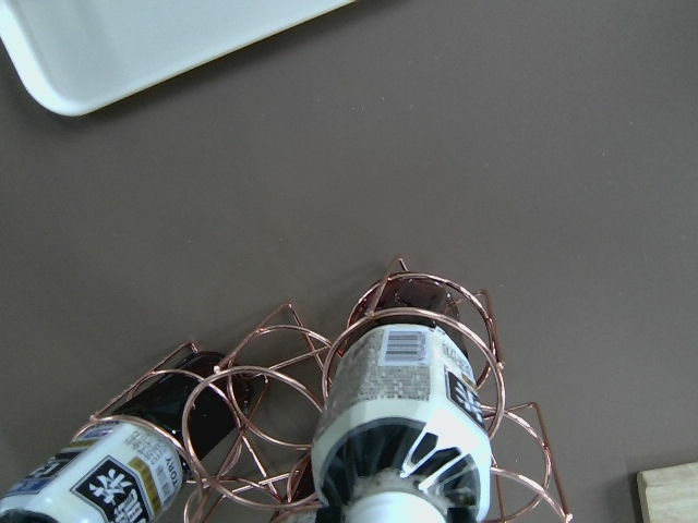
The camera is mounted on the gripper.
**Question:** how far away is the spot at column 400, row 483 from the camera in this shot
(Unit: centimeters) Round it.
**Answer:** Somewhere near 16 centimeters.

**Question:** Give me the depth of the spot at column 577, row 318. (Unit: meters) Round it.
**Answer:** The spot at column 577, row 318 sits about 0.34 meters away.

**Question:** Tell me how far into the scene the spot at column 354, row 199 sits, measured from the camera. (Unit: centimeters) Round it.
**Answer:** The depth is 34 centimeters.

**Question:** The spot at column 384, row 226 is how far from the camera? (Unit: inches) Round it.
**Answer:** 13 inches, roughly.

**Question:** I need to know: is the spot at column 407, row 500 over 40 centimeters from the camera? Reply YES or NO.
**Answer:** NO

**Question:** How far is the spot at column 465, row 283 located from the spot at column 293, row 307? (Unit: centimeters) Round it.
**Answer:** About 12 centimeters apart.

